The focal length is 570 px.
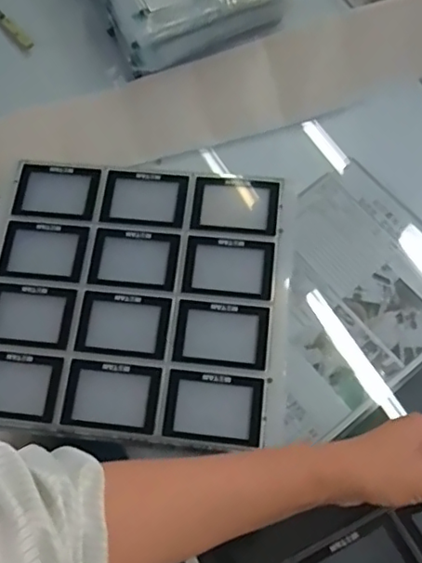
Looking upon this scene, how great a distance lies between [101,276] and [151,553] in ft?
0.89

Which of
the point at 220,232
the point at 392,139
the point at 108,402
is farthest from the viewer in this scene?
the point at 392,139

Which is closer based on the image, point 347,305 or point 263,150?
point 347,305

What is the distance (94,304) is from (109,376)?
0.07 metres

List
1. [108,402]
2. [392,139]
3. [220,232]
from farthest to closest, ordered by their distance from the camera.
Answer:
[392,139] > [220,232] > [108,402]

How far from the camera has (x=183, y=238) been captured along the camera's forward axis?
1.856 feet

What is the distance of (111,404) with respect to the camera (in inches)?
20.11

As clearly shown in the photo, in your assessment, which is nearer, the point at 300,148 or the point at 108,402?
the point at 108,402

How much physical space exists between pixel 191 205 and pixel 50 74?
740 mm

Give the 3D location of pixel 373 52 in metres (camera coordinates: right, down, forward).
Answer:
(0.176, -0.249, 0.636)

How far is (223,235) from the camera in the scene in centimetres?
56.7

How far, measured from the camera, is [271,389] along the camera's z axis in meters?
0.51

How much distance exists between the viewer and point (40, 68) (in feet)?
3.71

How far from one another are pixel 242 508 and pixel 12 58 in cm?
98.6

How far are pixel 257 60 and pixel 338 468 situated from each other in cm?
44.1

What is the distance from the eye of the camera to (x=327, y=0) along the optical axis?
0.65 meters

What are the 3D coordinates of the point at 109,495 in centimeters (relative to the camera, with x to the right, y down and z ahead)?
(-6.6, 13.8, 36.1)

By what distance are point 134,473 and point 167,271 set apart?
0.742 feet

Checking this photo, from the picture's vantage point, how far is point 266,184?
0.58m

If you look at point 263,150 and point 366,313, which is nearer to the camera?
point 366,313

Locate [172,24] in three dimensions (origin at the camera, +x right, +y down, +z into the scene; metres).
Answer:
(-0.041, -0.271, 0.608)

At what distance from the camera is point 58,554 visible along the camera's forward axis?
0.947 feet

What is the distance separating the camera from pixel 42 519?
0.29 m
